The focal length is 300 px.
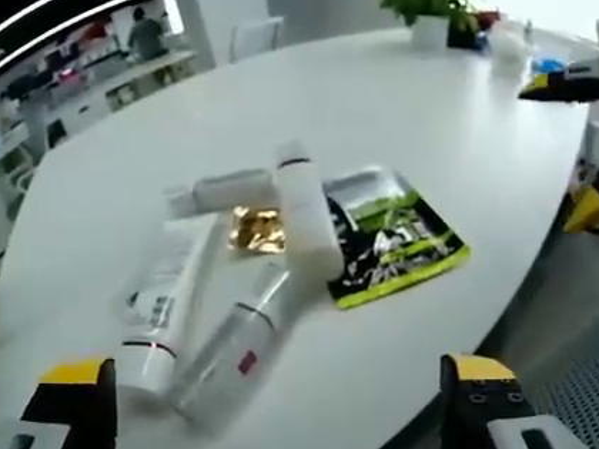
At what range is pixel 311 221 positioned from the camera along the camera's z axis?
0.224 m

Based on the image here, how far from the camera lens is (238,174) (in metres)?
0.314

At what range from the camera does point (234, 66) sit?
1.001 metres

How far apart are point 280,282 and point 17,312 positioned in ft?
1.102

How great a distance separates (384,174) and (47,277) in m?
0.425

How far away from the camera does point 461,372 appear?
83 mm

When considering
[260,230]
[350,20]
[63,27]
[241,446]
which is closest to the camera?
[241,446]

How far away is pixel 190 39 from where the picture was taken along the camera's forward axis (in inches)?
97.11

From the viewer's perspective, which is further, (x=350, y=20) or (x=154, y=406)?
(x=350, y=20)

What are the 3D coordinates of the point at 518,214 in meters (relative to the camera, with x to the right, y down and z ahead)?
(0.222, -0.011, 0.247)

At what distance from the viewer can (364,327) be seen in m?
0.196

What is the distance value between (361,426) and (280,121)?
1.461ft

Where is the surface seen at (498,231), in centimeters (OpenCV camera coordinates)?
(18.5, 0.5, 23.6)

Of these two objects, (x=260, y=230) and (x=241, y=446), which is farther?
(x=260, y=230)

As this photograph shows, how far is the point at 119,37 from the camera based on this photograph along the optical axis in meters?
3.625

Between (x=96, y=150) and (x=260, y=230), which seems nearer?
(x=260, y=230)

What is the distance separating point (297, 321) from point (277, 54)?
1.105 meters

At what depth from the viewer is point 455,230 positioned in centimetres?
24.7

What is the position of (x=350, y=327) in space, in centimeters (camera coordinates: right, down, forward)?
(3.6, 7.0, 19.8)

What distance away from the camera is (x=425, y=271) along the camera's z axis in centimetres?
21.7

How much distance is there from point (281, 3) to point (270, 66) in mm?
2796

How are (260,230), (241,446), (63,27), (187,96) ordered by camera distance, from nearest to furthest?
(241,446)
(260,230)
(187,96)
(63,27)

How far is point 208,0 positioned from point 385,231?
9.236 ft
